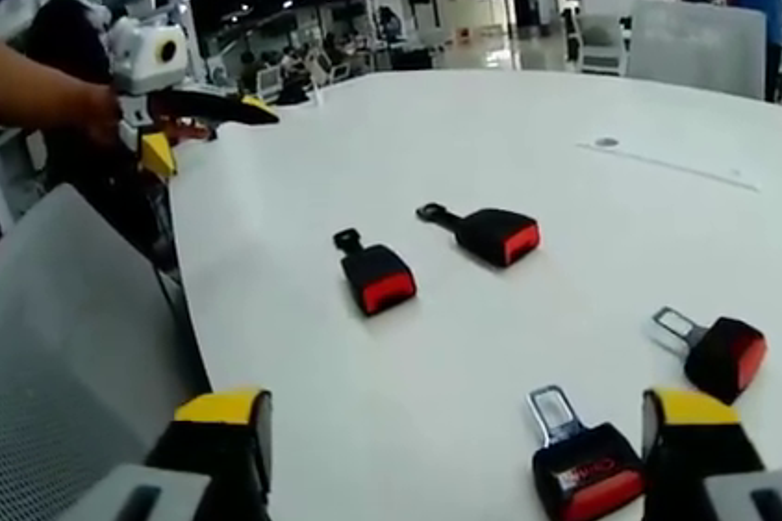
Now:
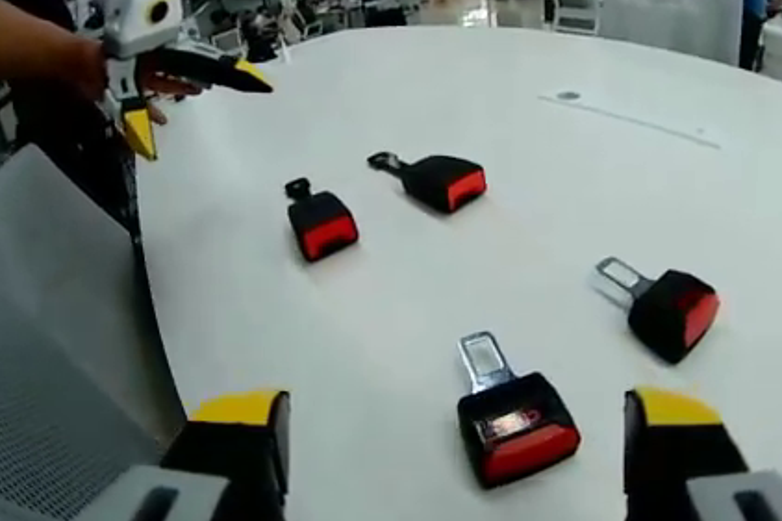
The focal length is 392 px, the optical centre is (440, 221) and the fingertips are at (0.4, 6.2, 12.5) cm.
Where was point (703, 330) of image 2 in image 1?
[752, 374]
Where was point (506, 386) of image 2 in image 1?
[579, 438]
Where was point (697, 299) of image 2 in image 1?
[747, 345]
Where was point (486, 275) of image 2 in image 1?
[546, 329]
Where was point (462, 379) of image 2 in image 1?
[533, 432]
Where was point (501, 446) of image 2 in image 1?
[579, 493]
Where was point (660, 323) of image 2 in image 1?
[715, 370]
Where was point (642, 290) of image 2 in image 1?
[697, 338]
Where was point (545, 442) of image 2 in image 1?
[620, 487]
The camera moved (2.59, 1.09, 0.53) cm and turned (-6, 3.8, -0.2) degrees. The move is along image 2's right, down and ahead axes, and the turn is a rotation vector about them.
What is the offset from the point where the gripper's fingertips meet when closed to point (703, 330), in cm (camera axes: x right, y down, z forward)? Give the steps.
In image 1: (752, 374)
Lens distortion: too large to triangulate
Depth by eye ≈ 18.4 cm
Right of the camera ≈ 15.3 cm
Down from the camera ≈ 6.4 cm
Offset = (right, down, depth) - fingertips = (15.3, 6.4, 18.4) - (0.4, 6.2, 12.5) = (14.9, 0.2, 5.9) cm
Would closing now pinch that exact spot? no
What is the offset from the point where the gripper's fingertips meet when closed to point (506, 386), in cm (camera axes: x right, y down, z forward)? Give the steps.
In image 1: (579, 438)
Lens distortion: too large to triangulate
Depth by eye ≈ 17.4 cm
Right of the camera ≈ 3.2 cm
Down from the camera ≈ 7.9 cm
Offset = (right, down, depth) - fingertips = (3.2, 7.9, 17.4) - (0.4, 6.2, 12.5) = (2.8, 1.7, 4.9) cm
Would closing now pinch that exact spot? no
